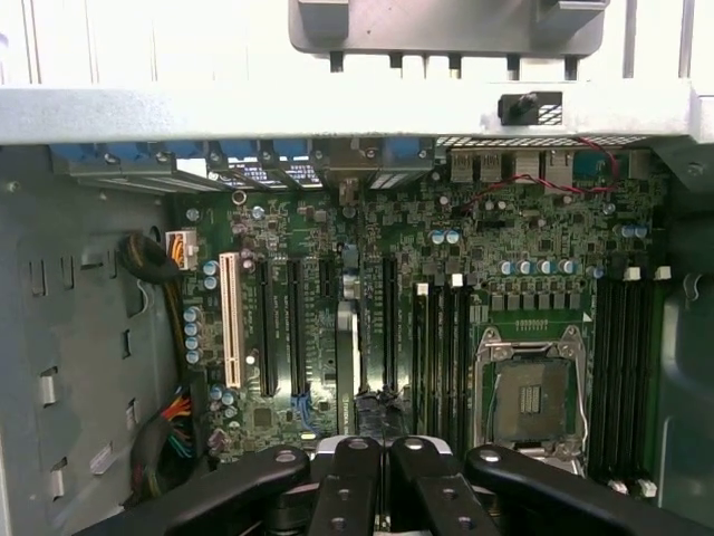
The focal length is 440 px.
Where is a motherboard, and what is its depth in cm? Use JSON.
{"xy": [427, 306], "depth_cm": 25.8}
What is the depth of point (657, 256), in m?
0.29
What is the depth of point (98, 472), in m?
0.20
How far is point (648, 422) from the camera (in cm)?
30.2
